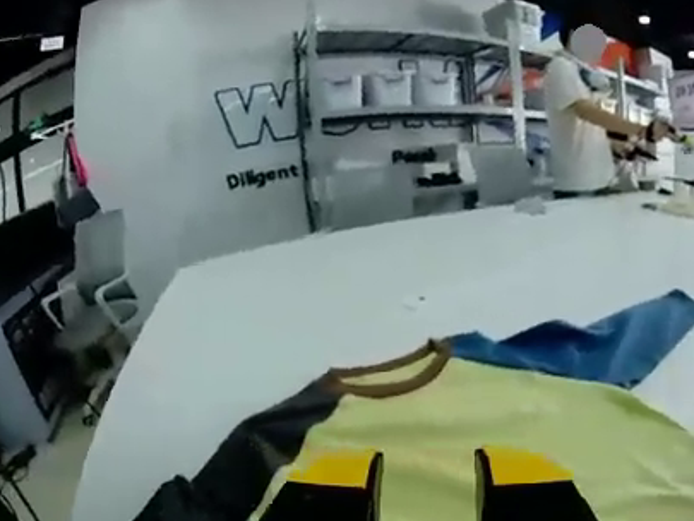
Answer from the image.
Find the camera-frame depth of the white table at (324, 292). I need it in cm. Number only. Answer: 62.9
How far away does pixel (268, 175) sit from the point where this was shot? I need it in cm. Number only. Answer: 260.0
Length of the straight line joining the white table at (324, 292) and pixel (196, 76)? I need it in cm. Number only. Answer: 241.9
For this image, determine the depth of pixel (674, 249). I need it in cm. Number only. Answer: 59.8
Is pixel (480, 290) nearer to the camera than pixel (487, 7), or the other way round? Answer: pixel (480, 290)
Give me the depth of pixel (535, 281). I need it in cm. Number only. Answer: 54.1
